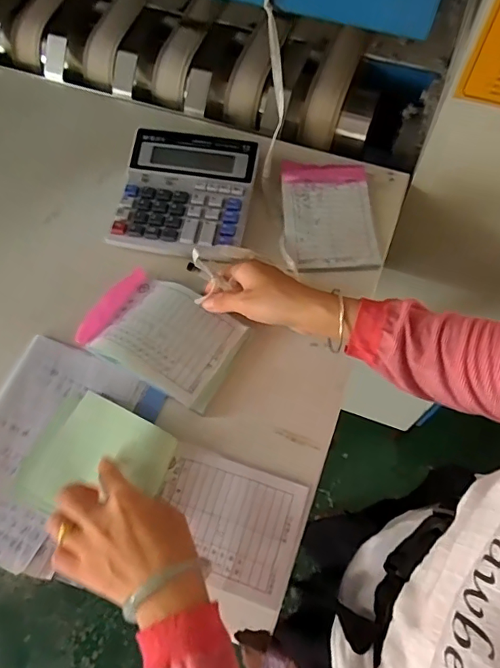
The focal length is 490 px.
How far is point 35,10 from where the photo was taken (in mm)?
745

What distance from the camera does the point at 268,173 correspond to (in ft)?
2.021

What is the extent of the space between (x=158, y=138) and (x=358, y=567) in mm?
528

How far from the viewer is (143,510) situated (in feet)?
1.194

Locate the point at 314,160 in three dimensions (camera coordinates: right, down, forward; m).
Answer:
(0.084, -0.227, 0.647)

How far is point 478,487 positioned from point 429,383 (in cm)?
10.0

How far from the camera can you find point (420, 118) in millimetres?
637

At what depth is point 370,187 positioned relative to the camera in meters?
0.614

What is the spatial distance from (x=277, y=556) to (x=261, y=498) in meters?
0.050

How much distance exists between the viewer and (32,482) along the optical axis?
45.8cm

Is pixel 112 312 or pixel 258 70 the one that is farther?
pixel 258 70

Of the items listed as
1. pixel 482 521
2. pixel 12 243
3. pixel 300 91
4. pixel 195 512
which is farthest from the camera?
pixel 300 91

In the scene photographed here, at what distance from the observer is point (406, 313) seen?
0.410 meters

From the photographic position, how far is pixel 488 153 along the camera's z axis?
1.846 feet

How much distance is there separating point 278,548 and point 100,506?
0.160 metres

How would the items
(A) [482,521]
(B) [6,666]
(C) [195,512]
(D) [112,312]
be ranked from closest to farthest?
(A) [482,521] < (C) [195,512] < (D) [112,312] < (B) [6,666]

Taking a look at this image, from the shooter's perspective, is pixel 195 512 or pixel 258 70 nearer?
pixel 195 512

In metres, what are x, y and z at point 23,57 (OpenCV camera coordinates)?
(-0.338, -0.412, 0.727)

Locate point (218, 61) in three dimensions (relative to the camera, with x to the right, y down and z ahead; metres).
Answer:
(-0.043, -0.370, 0.670)

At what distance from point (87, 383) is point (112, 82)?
1.498 feet

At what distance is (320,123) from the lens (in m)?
0.659

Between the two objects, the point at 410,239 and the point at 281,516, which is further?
the point at 410,239

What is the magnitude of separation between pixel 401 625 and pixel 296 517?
15.2 centimetres
